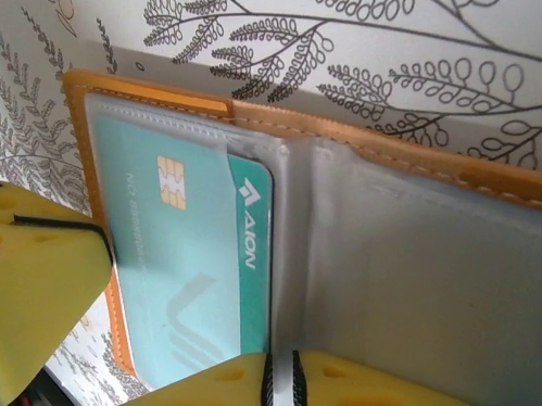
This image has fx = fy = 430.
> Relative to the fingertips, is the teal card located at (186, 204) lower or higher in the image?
In the image, the teal card located at (186, 204) appears higher than the fingertips.
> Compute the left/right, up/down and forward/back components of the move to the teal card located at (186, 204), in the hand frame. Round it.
Looks like 2 cm left, 3 cm up and 1 cm forward.
